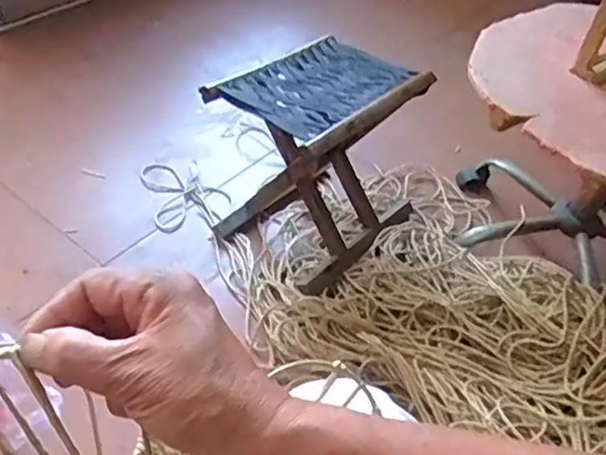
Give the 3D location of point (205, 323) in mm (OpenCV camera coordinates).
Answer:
(-51, 50, 313)

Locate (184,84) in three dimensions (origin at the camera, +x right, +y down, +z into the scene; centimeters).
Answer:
(-30.5, -36.7, 155.2)

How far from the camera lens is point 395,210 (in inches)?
47.80

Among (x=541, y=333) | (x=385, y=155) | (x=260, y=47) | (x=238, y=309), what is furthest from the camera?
(x=260, y=47)

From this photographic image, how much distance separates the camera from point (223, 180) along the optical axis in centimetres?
127.5

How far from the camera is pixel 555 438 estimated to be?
85.8 centimetres

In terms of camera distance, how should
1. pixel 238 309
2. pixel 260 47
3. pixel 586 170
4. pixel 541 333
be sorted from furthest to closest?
pixel 260 47 → pixel 238 309 → pixel 541 333 → pixel 586 170

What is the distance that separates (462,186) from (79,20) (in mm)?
1131

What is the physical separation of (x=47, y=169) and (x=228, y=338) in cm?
105.0

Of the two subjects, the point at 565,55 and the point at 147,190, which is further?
the point at 147,190

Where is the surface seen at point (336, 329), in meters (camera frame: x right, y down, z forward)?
(0.055, 0.167, 0.986)

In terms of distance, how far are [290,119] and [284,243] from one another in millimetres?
300

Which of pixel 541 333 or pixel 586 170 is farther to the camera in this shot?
pixel 541 333

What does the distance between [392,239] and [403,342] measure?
0.211 metres

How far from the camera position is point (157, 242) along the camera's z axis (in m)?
1.135

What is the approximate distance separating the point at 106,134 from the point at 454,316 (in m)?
0.840

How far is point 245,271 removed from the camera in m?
1.086

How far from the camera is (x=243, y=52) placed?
1.649m

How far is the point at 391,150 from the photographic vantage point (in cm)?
147.8

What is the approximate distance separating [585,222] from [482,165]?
25.7 cm

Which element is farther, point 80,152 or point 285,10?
point 285,10

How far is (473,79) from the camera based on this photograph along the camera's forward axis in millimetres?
905

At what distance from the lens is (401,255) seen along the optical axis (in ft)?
3.575
